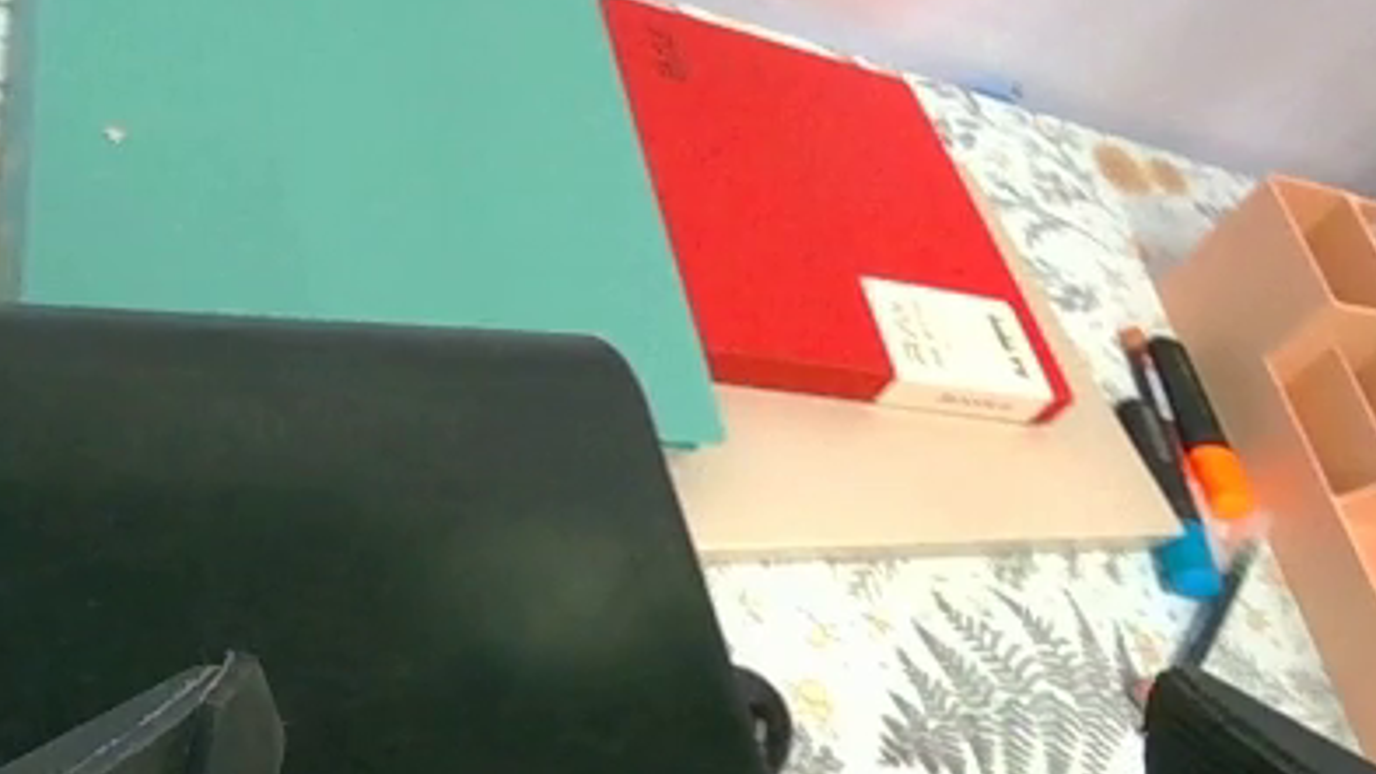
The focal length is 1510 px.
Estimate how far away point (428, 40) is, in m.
0.612
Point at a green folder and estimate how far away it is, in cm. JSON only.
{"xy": [316, 117], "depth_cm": 55.4}
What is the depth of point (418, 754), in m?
0.259
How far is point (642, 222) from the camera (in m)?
0.605
